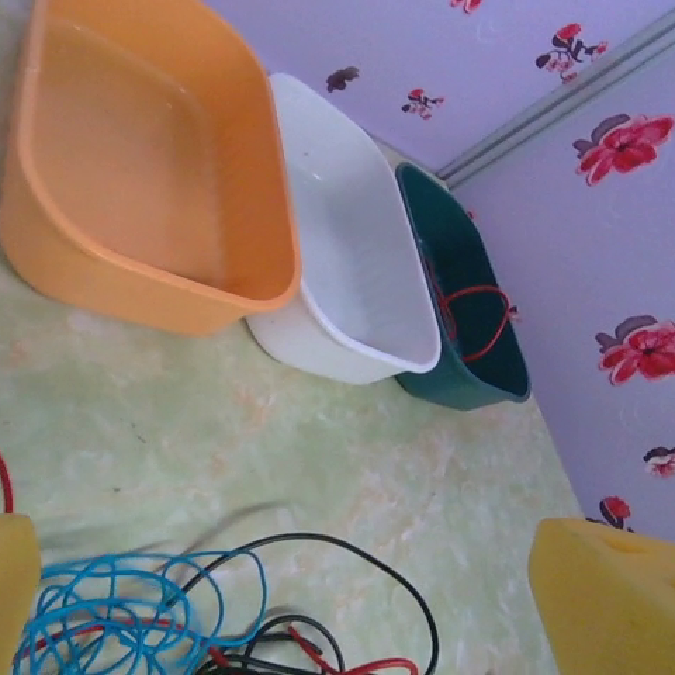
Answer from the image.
Would moving right or moving left take the gripper toward the white plastic tray at (359, 322)?
Options: right | left

right

Tell me whether the white plastic tray at (359, 322) is left or right of the shallow orange plastic tray at (144, 211) in the image.
Options: left | right

right

do the fingertips overshoot the white plastic tray at (359, 322) when the gripper goes 0.26 meters forward?
Options: No | Yes

No

On the screen, to get to the white plastic tray at (359, 322), which vertical direction does the shallow orange plastic tray at (144, 211) need to take?
Options: up | down

down

